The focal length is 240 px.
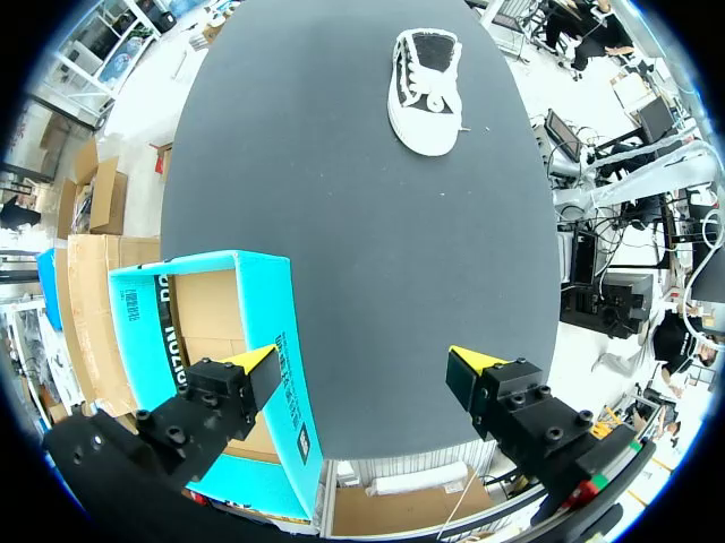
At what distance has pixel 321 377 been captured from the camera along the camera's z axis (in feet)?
1.034

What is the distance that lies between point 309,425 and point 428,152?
1.396 feet

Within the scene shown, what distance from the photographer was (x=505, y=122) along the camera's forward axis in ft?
1.036

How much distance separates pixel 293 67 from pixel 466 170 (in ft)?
1.155

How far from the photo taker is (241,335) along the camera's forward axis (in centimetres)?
30.5

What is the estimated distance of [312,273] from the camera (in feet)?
1.026

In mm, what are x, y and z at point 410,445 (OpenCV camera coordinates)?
(78, 307, 320)

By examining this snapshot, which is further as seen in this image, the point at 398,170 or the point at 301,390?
the point at 398,170

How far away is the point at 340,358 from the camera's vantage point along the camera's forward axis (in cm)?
31.5

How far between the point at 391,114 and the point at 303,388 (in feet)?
1.346

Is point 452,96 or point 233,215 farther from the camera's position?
point 233,215

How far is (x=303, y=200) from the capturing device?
311 millimetres

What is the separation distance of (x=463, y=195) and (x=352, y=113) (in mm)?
206

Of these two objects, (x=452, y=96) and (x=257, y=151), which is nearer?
(x=452, y=96)

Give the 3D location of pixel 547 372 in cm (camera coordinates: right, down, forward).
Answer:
(34.9, 20.5, 32.3)

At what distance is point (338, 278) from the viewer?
1.028 ft

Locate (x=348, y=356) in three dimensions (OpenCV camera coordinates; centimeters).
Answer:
(-2.3, 12.6, 31.5)

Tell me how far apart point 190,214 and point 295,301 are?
0.229 metres

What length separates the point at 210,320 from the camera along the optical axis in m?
0.304

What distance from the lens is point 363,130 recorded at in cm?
31.1

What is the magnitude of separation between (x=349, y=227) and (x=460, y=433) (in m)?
0.396
